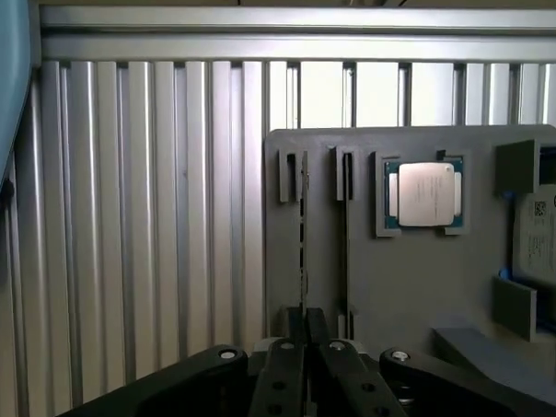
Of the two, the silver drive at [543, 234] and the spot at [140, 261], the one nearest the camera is the silver drive at [543, 234].
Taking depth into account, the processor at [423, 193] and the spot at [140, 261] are 20.3 cm apart.
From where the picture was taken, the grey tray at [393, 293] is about 25.7 cm away.
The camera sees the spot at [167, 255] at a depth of 25.9 cm.
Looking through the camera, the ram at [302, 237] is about 25.6 cm away.
